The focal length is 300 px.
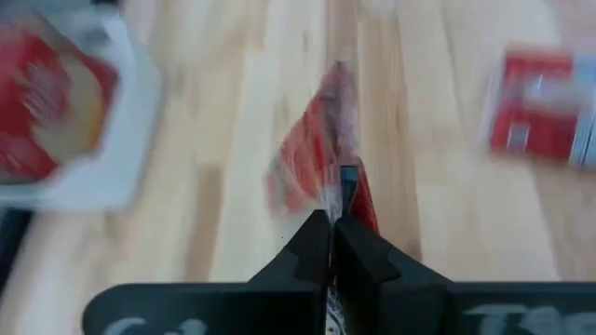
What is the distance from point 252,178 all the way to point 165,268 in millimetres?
110

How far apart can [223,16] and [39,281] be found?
366 millimetres

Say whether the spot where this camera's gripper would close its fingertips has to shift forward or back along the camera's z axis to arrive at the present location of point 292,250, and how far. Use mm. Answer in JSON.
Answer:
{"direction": "back", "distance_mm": 37}

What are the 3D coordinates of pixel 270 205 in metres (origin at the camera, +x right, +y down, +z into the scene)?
(-0.027, 0.031, 0.271)

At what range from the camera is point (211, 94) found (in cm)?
34.8

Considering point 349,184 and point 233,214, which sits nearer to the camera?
point 349,184

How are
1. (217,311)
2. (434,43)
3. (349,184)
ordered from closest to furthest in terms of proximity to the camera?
(217,311)
(349,184)
(434,43)

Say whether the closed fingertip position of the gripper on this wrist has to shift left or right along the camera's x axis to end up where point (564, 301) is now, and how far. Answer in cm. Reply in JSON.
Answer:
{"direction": "right", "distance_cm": 2.1}

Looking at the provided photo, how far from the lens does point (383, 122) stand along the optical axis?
0.932 feet

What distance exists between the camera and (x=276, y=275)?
61mm

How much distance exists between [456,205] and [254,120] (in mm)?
207

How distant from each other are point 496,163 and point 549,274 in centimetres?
8.6

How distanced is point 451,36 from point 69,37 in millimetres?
407

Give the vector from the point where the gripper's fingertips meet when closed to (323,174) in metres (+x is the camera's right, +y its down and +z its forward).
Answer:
(-0.002, -0.018, 0.002)

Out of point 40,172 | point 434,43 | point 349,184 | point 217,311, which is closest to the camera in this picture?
point 217,311

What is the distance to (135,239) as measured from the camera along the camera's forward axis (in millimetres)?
285

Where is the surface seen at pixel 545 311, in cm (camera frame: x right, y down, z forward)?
(2.9, 1.7, 3.6)

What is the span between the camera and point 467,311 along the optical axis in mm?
36

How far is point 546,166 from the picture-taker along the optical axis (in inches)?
9.01

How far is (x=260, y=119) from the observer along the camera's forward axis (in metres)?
0.32

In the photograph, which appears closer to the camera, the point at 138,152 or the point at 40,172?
the point at 40,172

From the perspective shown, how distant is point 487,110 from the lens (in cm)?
26.3

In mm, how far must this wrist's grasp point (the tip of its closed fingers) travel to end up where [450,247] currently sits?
152

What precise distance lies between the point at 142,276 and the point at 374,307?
26.4cm

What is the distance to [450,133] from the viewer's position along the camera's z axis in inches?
10.34

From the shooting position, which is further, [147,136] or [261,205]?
[147,136]

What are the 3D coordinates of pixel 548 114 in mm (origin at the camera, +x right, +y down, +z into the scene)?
(192, -43, 231)
